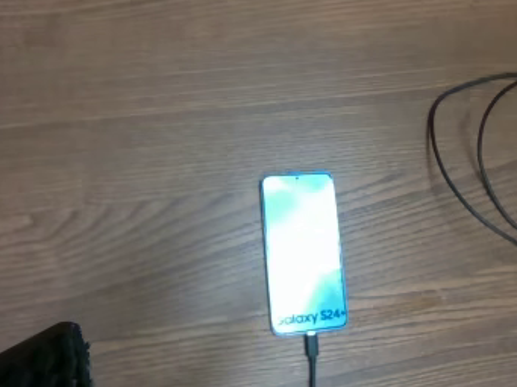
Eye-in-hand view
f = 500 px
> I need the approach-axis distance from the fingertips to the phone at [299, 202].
372 mm
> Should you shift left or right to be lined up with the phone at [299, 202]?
left
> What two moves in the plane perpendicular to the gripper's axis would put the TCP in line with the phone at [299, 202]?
27 mm left / 176 mm down
